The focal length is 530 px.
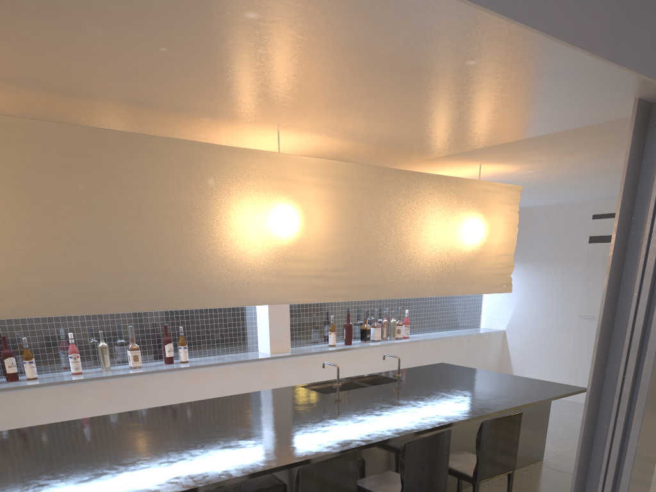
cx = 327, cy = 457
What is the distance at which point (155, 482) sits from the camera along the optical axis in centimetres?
127

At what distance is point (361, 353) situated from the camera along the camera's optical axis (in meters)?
3.10

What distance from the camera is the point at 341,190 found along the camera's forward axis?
1.65 metres

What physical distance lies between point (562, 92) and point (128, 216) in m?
1.06

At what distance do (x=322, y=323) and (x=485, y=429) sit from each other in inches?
68.8

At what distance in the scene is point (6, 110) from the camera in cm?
130

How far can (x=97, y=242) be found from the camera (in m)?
1.29

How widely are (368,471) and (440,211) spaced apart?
990 mm

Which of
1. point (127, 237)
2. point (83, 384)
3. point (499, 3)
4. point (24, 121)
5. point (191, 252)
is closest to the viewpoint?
point (499, 3)

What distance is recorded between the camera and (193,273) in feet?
4.75

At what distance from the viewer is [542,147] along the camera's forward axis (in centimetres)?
175

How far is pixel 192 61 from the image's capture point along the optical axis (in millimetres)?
1004

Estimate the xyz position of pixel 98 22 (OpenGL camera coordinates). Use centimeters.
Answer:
(-36, 69, -84)

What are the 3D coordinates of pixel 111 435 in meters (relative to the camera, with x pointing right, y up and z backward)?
(-0.67, 0.07, -1.63)

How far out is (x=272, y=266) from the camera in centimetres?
158

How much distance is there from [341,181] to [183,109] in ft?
1.72

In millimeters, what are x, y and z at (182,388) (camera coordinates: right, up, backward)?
(-691, 329, -2500)

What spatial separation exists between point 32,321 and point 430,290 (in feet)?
5.46

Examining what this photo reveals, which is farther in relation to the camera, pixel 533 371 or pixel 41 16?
pixel 533 371

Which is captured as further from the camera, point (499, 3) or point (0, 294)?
point (0, 294)

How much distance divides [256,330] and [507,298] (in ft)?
6.39

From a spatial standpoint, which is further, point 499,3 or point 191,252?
point 191,252

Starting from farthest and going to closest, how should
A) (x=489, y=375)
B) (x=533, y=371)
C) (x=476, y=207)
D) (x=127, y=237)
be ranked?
1. (x=533, y=371)
2. (x=489, y=375)
3. (x=476, y=207)
4. (x=127, y=237)
